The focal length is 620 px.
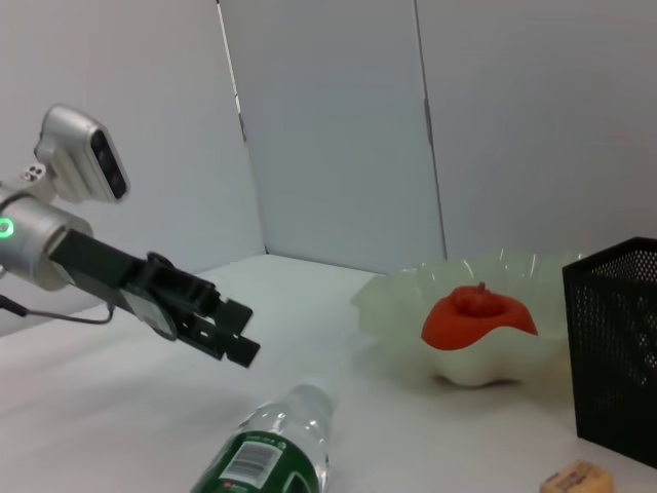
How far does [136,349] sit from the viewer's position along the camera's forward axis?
0.662 meters

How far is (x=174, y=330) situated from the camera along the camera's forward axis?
0.447m

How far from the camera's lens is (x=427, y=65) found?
625mm

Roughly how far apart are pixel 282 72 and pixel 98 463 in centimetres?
54.6

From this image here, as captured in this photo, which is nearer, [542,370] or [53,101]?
[542,370]

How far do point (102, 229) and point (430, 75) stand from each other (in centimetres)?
48.7

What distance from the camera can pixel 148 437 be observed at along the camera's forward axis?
1.546 feet

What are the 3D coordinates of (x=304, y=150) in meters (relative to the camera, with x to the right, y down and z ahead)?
(-0.042, -0.131, 0.835)

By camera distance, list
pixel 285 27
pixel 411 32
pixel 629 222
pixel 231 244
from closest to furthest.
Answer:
pixel 629 222 < pixel 411 32 < pixel 285 27 < pixel 231 244

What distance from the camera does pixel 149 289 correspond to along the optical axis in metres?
0.415

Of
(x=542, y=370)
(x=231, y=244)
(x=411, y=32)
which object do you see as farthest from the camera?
(x=231, y=244)

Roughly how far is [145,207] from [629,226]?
0.624 meters

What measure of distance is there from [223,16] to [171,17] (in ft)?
0.245

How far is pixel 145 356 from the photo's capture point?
2.088ft

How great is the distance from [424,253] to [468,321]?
257mm

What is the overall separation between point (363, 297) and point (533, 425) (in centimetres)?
18.6

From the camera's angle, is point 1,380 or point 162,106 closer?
point 1,380

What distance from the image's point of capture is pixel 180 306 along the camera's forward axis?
423mm

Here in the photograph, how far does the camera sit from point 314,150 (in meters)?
0.816

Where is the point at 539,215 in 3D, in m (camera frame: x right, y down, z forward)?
(0.188, -0.030, 0.576)

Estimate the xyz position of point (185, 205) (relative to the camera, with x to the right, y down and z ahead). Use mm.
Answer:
(-219, -61, 909)

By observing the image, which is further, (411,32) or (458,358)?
(411,32)

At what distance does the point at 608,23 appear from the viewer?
0.476 m
